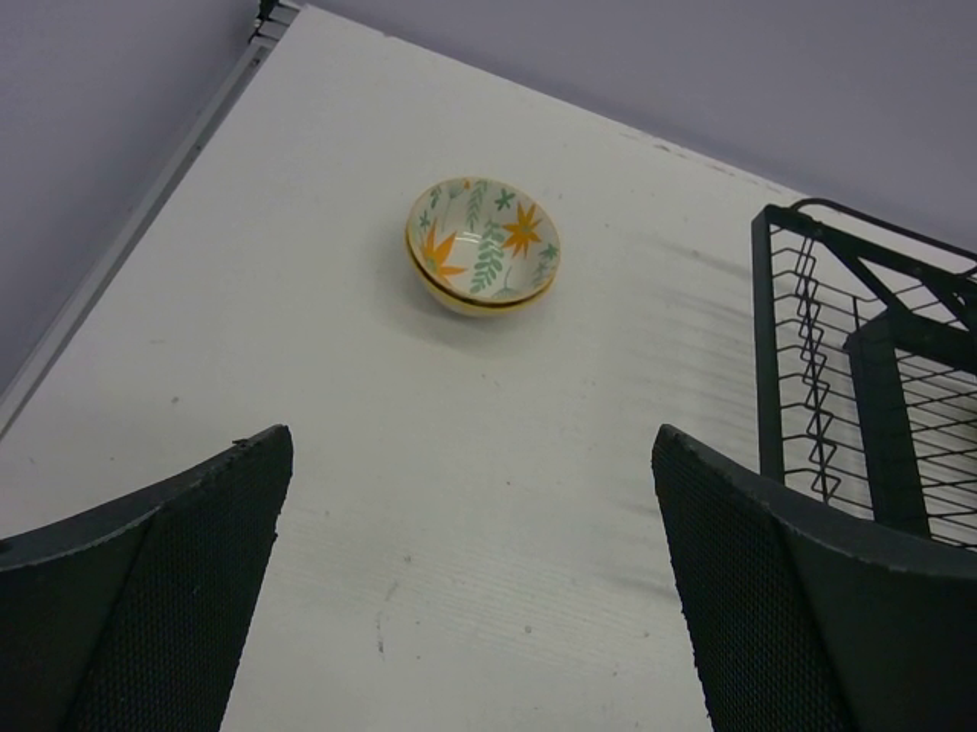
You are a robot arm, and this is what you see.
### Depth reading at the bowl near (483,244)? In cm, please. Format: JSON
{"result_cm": 51.1}

